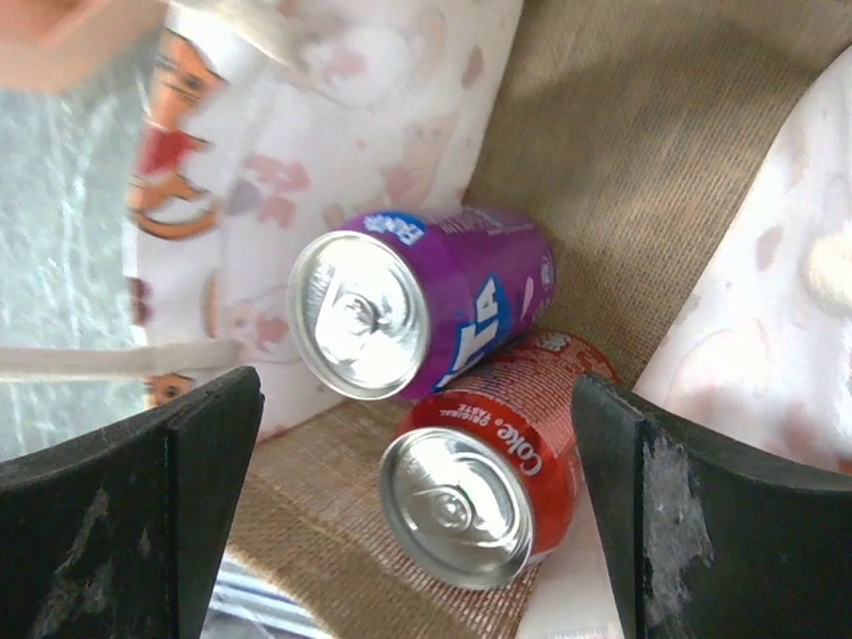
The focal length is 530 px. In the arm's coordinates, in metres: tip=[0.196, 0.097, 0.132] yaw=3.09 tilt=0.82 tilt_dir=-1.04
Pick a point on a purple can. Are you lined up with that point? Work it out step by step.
Purple can: at (439, 300)
Where the gripper would land if it went straight down: (463, 354)
Offset right in the image ≈ -0.003 m
Offset up in the image ≈ 0.020 m
Image right, in the arm's axes = (cos(yaw), sin(yaw)) = (cos(3.09), sin(3.09)) = (-0.999, 0.052)
Image up, in the arm's axes = (-sin(yaw), cos(yaw)) = (-0.052, -0.999)
Move = offset right × image right + offset up × image up = -0.003 × (-0.999, 0.052) + 0.020 × (-0.052, -0.999) = (0.002, -0.020) m
Target = tip + move = (0.196, 0.097) + (0.002, -0.020) = (0.198, 0.077) m
Distance to move = √(0.002² + (-0.020)²) = 0.02010 m
Lined up (within 0.02 m)? 0.02010 ≥ 0.02, so no
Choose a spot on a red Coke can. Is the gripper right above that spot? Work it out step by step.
Red Coke can: at (486, 466)
Where the gripper would land if it went straight down: (463, 354)
Offset right in the image ≈ 0.017 m
Offset up in the image ≈ -0.027 m
Image right, in the arm's axes = (cos(yaw), sin(yaw)) = (cos(3.09), sin(3.09)) = (-0.999, 0.052)
Image up, in the arm's axes = (-sin(yaw), cos(yaw)) = (-0.052, -0.999)
Move = offset right × image right + offset up × image up = 0.017 × (-0.999, 0.052) + (-0.027) × (-0.052, -0.999) = (-0.016, 0.028) m
Target = tip + move = (0.196, 0.097) + (-0.016, 0.028) = (0.180, 0.125) m
Distance to move = √((-0.016)² + 0.028²) = 0.032 m
Lined up (within 0.02 m)? 0.032 ≥ 0.02, so no
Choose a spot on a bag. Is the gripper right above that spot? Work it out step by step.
Bag: at (626, 148)
Where the gripper would land if it went straight down: (463, 354)
Offset right in the image ≈ 0.027 m
Offset up in the image ≈ 0.070 m
Image right, in the arm's axes = (cos(yaw), sin(yaw)) = (cos(3.09), sin(3.09)) = (-0.999, 0.052)
Image up, in the arm's axes = (-sin(yaw), cos(yaw)) = (-0.052, -0.999)
Move = offset right × image right + offset up × image up = 0.027 × (-0.999, 0.052) + 0.070 × (-0.052, -0.999) = (-0.031, -0.069) m
Target = tip + move = (0.196, 0.097) + (-0.031, -0.069) = (0.165, 0.028) m
Distance to move = √((-0.031)² + (-0.069)²) = 0.076 m
Lined up (within 0.02 m)? 0.076 ≥ 0.02, so no
